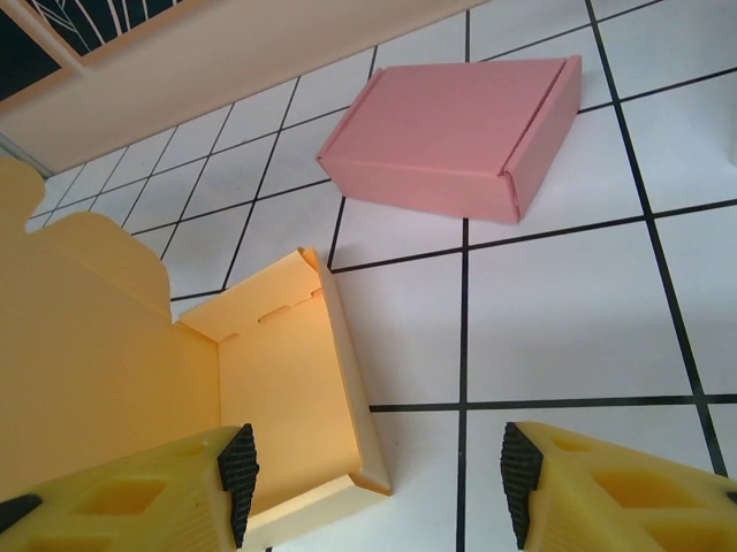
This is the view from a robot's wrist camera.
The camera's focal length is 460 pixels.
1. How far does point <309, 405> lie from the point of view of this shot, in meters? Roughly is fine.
Approx. 0.27 m.
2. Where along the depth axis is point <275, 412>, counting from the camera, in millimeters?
Approx. 276 mm.
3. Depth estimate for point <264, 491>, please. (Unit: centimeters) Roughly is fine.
Approx. 25 cm.
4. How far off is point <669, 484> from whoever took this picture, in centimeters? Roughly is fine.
Approx. 6 cm.
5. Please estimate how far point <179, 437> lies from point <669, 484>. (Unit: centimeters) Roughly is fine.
Approx. 24 cm.
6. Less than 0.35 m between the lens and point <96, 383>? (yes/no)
Yes.
